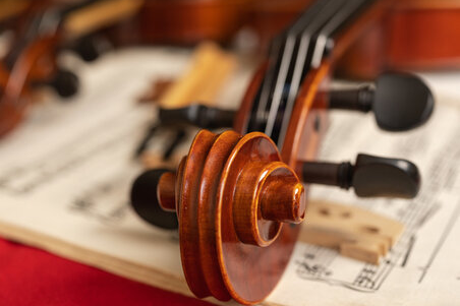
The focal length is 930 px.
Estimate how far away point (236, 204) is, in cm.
27.8
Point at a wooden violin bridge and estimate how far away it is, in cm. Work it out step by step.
Pixel: (350, 231)
Opposite edges: (304, 221), (396, 241)
Apparent span = √((396 - 304)² + (241 - 221)²) = 94 px
Actual span ≈ 3.3 cm
Distance from the camera = focal length · actual span / apparent span = 930 · 3.3 / 94 = 32.6 cm
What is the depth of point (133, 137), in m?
0.446
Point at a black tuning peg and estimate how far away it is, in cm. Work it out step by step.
Pixel: (367, 176)
Opposite edges: (301, 172), (419, 180)
Apparent span = √((419 - 301)² + (180 - 172)²) = 118 px
Actual span ≈ 3.8 cm
Distance from the camera = focal length · actual span / apparent span = 930 · 3.8 / 118 = 29.9 cm
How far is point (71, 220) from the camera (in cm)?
36.4
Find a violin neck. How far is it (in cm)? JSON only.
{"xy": [322, 35], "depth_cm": 36.1}
